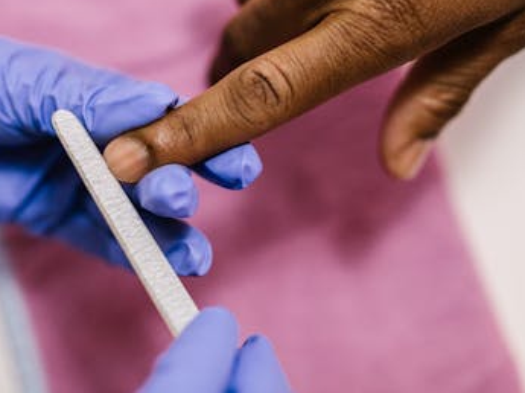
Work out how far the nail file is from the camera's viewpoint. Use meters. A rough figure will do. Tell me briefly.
About 0.37 metres from the camera.
